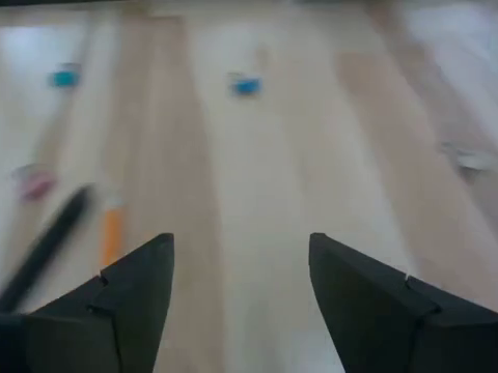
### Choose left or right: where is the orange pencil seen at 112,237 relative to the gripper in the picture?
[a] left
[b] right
[a]

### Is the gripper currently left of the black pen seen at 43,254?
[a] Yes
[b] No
[b]

